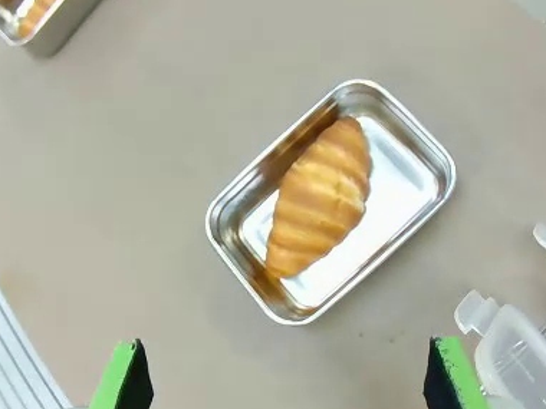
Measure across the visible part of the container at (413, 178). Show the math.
Physical size ≈ 13.6 cm
Opposite edges: (275, 142), (381, 261)
Size in pixels = √((381 - 275)² + (261 - 142)²) = 159 px
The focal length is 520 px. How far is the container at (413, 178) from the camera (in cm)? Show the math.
Depth = focal length · physical size / size in pixels = 520 · 13.6 / 159 = 44.5 cm
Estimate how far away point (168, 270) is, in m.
0.509
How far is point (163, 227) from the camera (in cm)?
52.1
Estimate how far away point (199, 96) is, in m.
0.527
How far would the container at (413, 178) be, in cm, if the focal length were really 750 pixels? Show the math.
Depth = focal length · physical size / size in pixels = 750 · 13.6 / 159 = 64.2 cm
